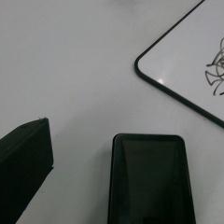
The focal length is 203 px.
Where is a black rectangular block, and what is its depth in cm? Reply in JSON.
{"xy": [149, 180], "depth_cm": 12.4}
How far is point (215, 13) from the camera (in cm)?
27.0
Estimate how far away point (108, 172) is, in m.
0.15
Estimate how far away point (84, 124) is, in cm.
17.5
